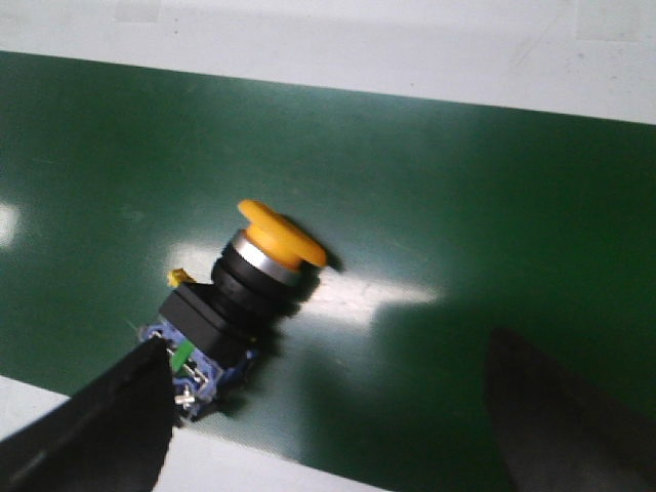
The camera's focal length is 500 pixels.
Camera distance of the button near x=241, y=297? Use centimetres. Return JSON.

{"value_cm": 18.1}

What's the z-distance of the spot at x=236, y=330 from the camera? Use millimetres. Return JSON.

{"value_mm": 179}

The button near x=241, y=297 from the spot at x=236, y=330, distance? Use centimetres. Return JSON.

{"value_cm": 1.2}

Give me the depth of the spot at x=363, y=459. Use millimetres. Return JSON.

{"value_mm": 189}

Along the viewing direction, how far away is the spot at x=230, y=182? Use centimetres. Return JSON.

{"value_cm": 21.9}

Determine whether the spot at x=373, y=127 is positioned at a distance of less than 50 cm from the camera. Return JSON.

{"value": true}

